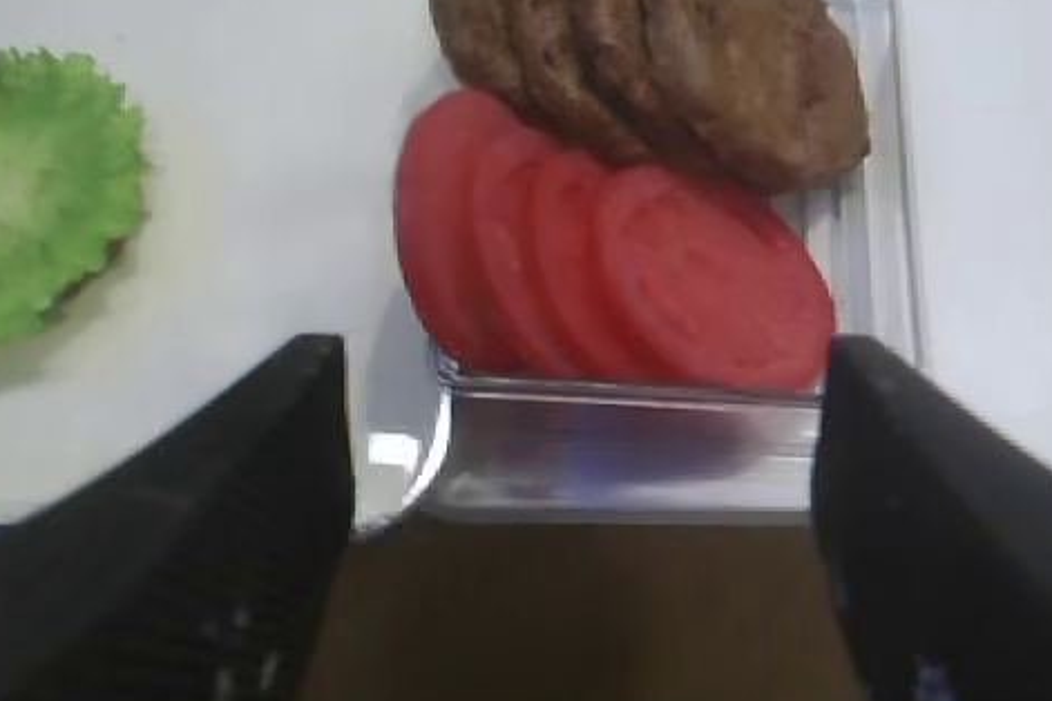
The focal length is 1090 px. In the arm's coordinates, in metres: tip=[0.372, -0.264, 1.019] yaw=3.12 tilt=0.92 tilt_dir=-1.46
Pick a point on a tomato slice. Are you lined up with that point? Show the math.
Tomato slice: at (706, 275)
Going straight down, the gripper lands at: (704, 660)
Error right in the picture ≈ 0.008 m
Error up in the picture ≈ 0.099 m
Picture right, in the arm's axes = (cos(yaw), sin(yaw)) = (cos(3.12), sin(3.12)) = (-1.000, 0.022)
Picture up, in the arm's axes = (-sin(yaw), cos(yaw)) = (-0.022, -1.000)
Move = error right × picture right + error up × picture up = 0.008 × (-1.000, 0.022) + 0.099 × (-0.022, -1.000) = (-0.010, -0.099) m
Target = tip + move = (0.372, -0.264) + (-0.010, -0.099) = (0.362, -0.363) m
Length of the move = √((-0.010)² + (-0.099)²) = 0.100 m
Lined up (within 0.02 m)? 0.100 ≥ 0.02, so no
